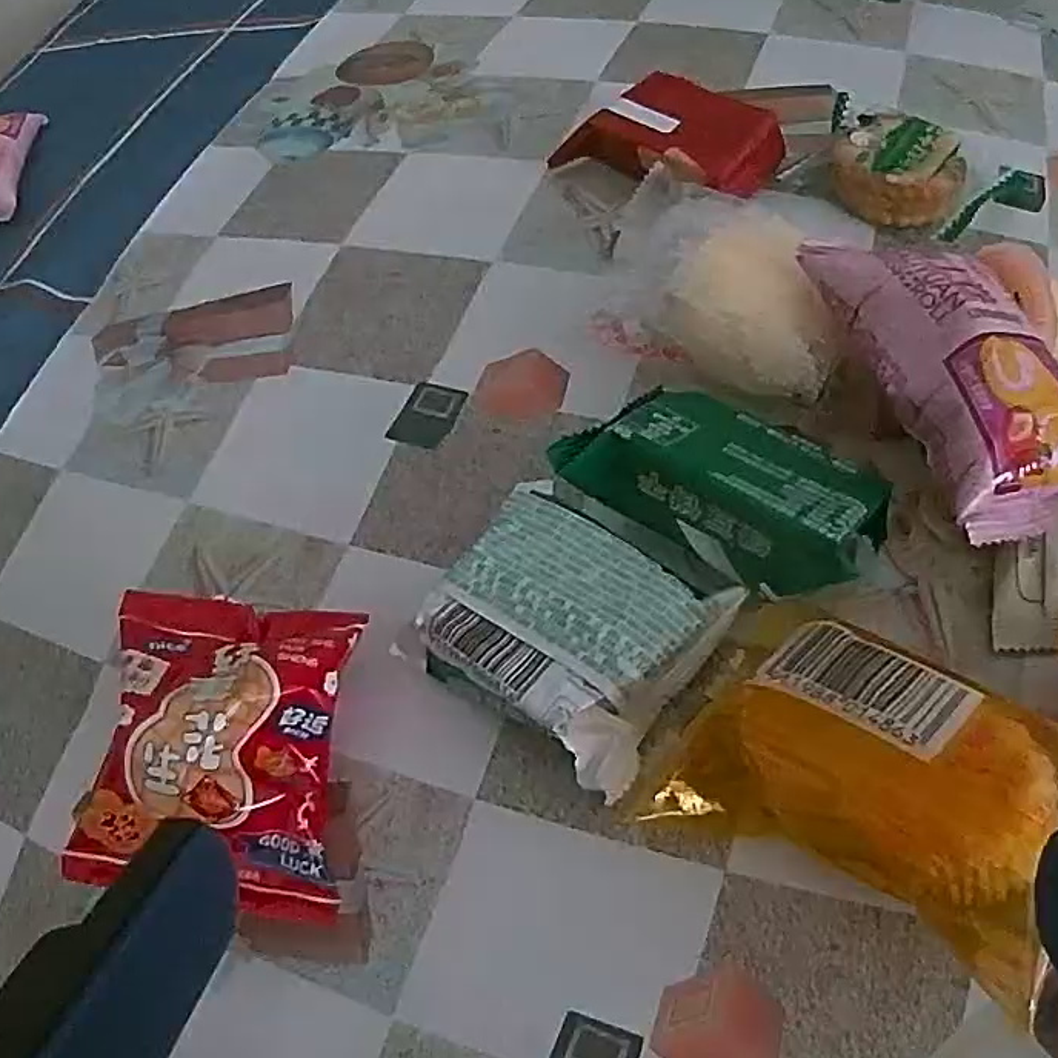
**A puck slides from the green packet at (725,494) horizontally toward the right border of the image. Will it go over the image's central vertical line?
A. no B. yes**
A

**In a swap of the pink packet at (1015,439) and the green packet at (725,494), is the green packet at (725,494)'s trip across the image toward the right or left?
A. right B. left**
A

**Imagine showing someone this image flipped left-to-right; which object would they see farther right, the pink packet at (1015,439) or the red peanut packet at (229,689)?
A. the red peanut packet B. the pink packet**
A

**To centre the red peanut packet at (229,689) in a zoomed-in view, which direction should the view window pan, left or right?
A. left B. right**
A

